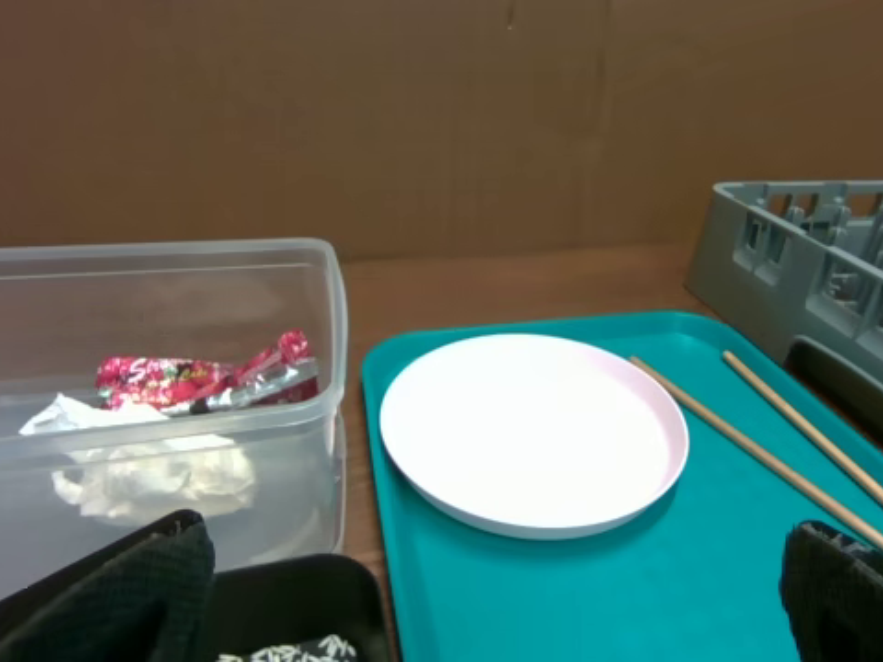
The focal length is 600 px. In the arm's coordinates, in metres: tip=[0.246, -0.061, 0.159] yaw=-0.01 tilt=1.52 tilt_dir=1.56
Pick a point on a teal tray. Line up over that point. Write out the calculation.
Teal tray: at (648, 591)
Going straight down, the gripper lands: below the image
Offset right in the image: about 0.084 m
Offset up in the image: about 0.124 m
Image right, in the arm's axes = (cos(yaw), sin(yaw)) = (cos(-0.01), sin(-0.01)) = (1.000, -0.010)
Image up, in the arm's axes = (-sin(yaw), cos(yaw)) = (0.010, 1.000)
Move = offset right * image right + offset up * image up = 0.084 * (1.000, -0.010) + 0.124 * (0.010, 1.000) = (0.085, 0.123) m
New position = tip + move = (0.246, -0.061) + (0.085, 0.123) = (0.331, 0.062) m
Distance to move = sqrt(0.085^2 + 0.123^2) = 0.150 m
Lined up to begin with (within 0.02 m)? 0.150 >= 0.02, so no
